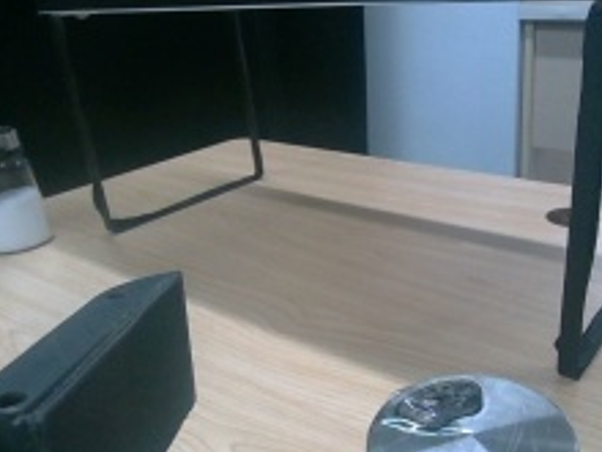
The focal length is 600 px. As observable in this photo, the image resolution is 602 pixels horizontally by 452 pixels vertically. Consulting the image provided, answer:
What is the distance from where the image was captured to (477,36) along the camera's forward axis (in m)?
1.950

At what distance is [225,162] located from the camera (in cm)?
103.4

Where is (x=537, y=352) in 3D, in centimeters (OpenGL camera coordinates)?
(17.6, -9.4, -41.8)

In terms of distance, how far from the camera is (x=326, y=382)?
1.372 feet

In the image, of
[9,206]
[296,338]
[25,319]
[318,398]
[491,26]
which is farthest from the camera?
[491,26]

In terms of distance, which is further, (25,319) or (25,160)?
(25,160)

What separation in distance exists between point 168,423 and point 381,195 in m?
0.722

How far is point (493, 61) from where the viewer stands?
6.333ft

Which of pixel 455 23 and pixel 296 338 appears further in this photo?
pixel 455 23

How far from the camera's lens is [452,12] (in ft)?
6.527

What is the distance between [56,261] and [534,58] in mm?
1635

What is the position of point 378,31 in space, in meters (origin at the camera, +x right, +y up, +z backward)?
(0.298, 0.725, -2.242)

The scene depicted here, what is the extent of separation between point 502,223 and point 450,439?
53.7 cm

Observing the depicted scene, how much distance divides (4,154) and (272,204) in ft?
0.983

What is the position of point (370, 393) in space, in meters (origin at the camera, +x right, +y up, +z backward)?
(0.048, -0.114, -0.398)

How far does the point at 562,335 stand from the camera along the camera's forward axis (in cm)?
37.6

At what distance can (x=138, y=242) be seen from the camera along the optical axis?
71.6 cm

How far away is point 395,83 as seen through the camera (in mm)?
2252

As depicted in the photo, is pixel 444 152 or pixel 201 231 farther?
pixel 444 152

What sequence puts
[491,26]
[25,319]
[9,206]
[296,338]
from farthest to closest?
[491,26], [9,206], [25,319], [296,338]

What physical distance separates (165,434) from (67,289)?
0.556 meters

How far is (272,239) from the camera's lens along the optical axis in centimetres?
68.4

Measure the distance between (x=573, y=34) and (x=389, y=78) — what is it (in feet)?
2.395
